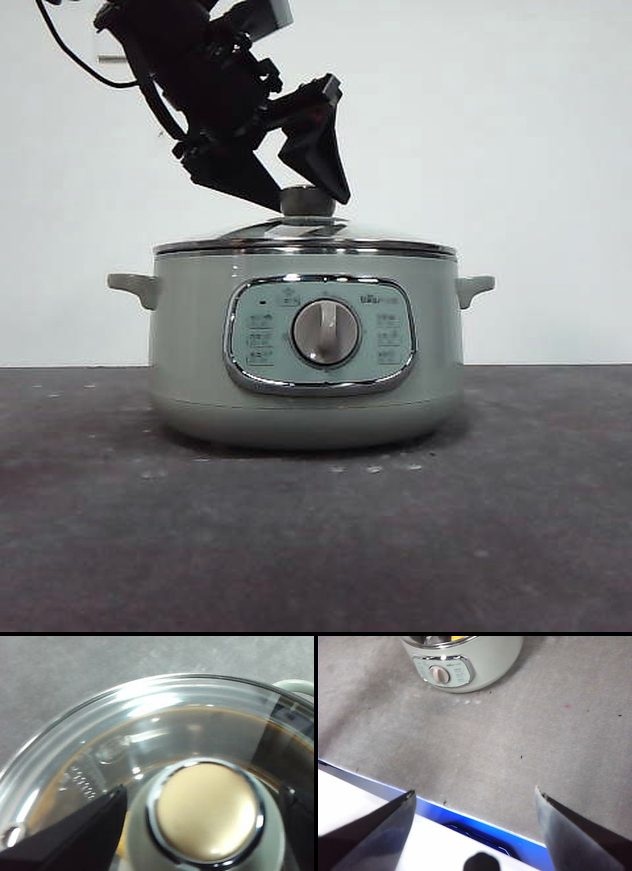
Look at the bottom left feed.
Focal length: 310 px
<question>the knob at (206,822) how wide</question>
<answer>About 1.5 inches.</answer>
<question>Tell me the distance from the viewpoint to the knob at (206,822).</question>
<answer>About 4.7 inches.</answer>
